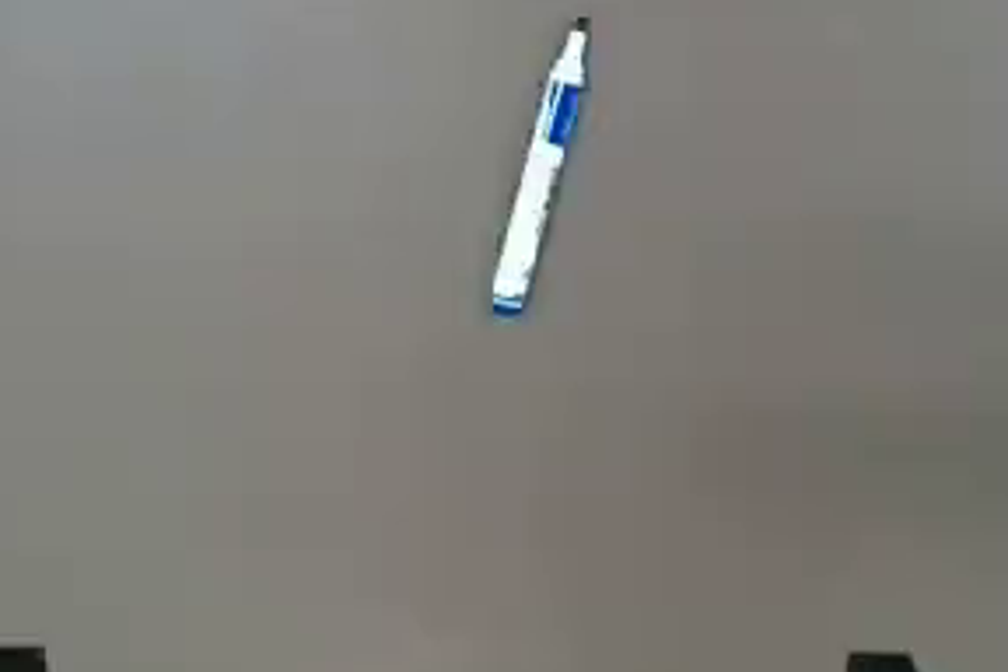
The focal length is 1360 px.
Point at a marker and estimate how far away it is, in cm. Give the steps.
Pixel: (540, 169)
Opposite edges: (502, 317), (582, 20)
Apparent size = sqrt((582 - 502)**2 + (317 - 20)**2) = 308 px
Actual size ~ 13.7 cm
Depth = focal length * actual size / apparent size = 1360 * 13.7 / 308 = 60.5 cm
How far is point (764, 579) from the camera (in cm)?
62.8
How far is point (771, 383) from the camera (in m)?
0.620
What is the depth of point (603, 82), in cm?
61.0
